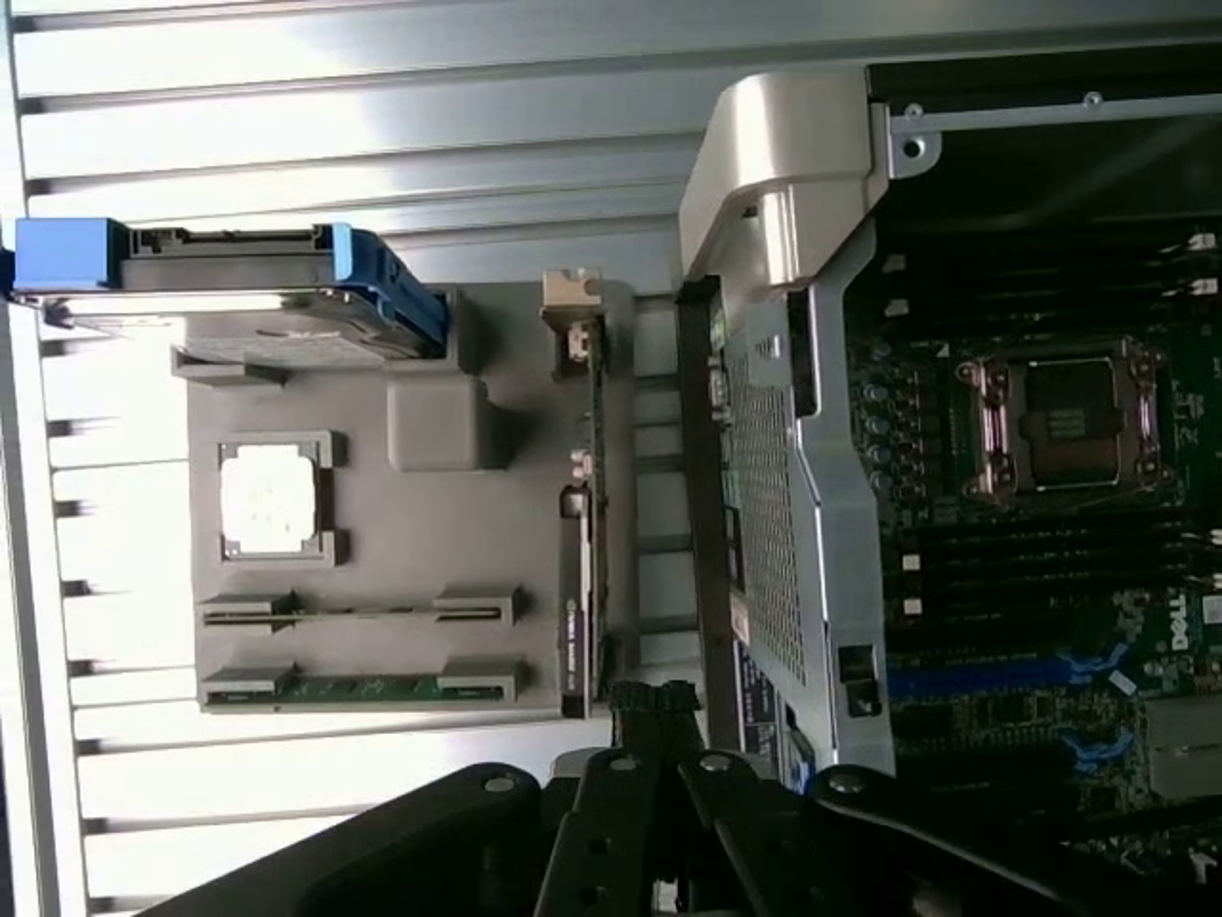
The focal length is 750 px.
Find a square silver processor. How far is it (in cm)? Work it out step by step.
Location: (273, 511)
Opposite edges: (276, 435), (280, 565)
Size in the image = √((280 - 276)² + (565 - 435)²) = 130 px
Physical size ≈ 6.1 cm
Distance from the camera = focal length × physical size / size in the image = 750 × 6.1 / 130 = 35.2 cm
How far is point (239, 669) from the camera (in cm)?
36.0
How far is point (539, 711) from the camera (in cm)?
37.3
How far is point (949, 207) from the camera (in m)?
0.325
